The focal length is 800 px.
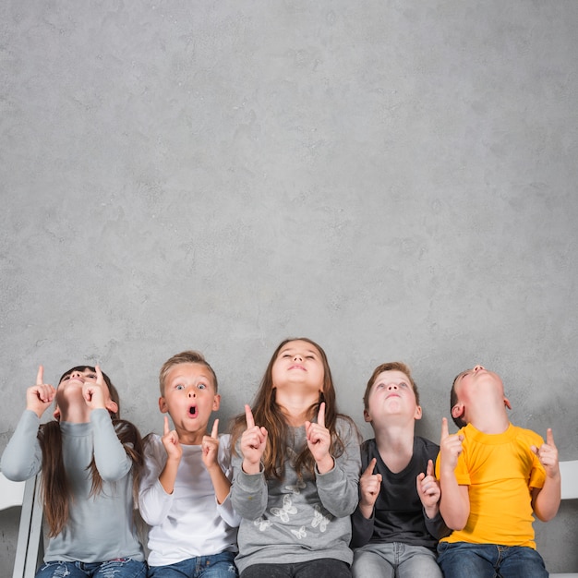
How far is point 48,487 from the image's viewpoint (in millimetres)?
2176

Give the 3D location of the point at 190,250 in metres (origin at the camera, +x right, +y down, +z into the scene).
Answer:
(-0.32, -0.13, 2.64)

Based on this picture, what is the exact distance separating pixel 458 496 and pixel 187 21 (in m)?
1.77

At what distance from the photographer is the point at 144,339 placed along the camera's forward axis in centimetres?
260

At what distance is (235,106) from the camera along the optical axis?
2703 millimetres

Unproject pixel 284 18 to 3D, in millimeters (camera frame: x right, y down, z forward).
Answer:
(-14, -925, 2740)

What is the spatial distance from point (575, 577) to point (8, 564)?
1.72 m

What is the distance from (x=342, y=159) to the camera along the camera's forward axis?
8.88 ft

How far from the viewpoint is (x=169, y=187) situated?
8.71 feet

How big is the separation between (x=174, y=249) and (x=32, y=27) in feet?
2.95

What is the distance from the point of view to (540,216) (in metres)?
2.73

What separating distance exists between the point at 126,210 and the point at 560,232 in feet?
4.83

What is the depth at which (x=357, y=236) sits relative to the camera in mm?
2684

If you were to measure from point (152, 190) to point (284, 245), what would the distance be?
1.55 ft

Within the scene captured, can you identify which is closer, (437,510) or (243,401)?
(437,510)

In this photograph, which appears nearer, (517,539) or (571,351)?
(517,539)

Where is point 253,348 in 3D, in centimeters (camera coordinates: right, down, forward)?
(-12, 20, 263)

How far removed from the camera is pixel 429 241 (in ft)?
8.83

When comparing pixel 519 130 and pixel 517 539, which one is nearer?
pixel 517 539

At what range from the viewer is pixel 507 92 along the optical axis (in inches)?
109

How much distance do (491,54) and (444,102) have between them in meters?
0.25
